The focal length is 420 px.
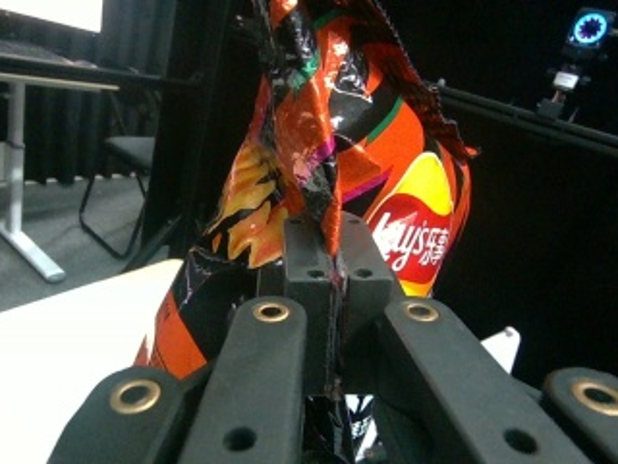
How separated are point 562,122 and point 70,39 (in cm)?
183.6

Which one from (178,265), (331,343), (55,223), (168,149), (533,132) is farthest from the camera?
(55,223)

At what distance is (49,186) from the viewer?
210.6cm

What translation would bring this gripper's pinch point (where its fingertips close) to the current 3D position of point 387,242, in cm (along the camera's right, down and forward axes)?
(2.4, -0.4, 2.7)

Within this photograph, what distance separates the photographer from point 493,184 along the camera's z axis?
106.7 centimetres

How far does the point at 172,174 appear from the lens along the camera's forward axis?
4.785ft

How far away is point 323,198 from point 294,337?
36mm

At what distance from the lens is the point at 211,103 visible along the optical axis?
132.9 cm

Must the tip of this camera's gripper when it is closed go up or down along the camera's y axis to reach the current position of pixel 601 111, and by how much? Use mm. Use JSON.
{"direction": "up", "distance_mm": 268}

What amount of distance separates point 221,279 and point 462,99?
1.05m

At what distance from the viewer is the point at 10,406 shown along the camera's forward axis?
34.9 centimetres

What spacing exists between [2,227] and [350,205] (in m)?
1.94

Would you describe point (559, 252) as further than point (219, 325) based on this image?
Yes

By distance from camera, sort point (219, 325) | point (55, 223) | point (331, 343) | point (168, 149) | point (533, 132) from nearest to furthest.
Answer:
point (331, 343)
point (219, 325)
point (533, 132)
point (168, 149)
point (55, 223)

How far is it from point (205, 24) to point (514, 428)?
1.45 metres

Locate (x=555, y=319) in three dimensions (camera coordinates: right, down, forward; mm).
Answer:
(604, 217, 1066)

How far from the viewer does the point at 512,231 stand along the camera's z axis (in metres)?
1.07

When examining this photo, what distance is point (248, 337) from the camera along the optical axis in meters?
0.07

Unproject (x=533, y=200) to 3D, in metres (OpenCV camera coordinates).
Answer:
(0.536, -0.076, 1.035)

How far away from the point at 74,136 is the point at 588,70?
6.956 ft

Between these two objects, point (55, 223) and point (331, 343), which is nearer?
point (331, 343)

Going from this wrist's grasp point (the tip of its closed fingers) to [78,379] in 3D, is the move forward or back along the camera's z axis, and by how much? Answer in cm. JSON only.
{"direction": "forward", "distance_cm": 28.4}

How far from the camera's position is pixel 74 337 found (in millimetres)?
408

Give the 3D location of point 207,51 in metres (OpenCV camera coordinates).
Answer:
(-0.320, -0.567, 1.296)

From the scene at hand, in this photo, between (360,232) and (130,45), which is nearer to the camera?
(360,232)

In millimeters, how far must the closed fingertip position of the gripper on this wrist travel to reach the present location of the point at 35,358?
388

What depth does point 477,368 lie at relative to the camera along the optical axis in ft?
0.20
